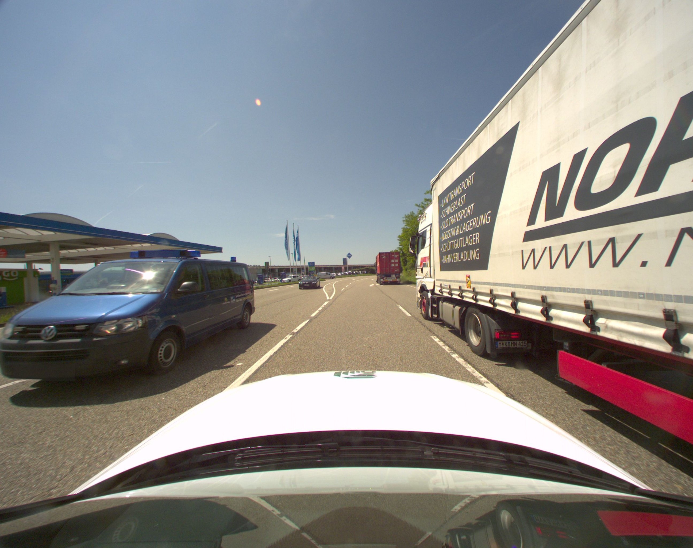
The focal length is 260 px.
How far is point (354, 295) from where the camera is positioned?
17.9 m

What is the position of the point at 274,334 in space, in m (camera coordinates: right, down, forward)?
(-1.93, 1.55, 6.51)

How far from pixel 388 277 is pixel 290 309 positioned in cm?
2033

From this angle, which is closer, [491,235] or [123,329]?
[491,235]

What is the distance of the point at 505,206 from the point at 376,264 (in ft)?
116

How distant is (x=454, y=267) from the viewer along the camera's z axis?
5436 mm

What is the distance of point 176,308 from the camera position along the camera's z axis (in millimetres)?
4519

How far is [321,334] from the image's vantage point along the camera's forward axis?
659cm

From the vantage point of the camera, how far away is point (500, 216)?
12.0ft

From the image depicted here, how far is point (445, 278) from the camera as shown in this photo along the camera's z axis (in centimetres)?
608

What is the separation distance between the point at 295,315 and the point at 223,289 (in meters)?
3.99

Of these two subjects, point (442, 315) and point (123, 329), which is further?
point (442, 315)

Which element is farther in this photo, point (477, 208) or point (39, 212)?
point (39, 212)

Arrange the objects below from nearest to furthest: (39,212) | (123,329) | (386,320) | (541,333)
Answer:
1. (541,333)
2. (123,329)
3. (386,320)
4. (39,212)

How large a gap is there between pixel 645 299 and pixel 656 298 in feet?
0.44

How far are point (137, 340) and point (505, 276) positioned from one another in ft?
18.4

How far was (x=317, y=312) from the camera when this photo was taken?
1025 centimetres

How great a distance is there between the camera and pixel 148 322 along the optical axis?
4218mm

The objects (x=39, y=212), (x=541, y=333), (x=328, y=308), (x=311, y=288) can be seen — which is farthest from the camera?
(x=311, y=288)

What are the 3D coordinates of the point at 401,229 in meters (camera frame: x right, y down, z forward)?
(9.56, -7.96, 49.07)

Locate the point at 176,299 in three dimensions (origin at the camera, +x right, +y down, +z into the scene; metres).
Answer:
(-3.05, 0.47, 4.52)

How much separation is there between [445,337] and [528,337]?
268 centimetres

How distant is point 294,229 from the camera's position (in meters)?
43.7
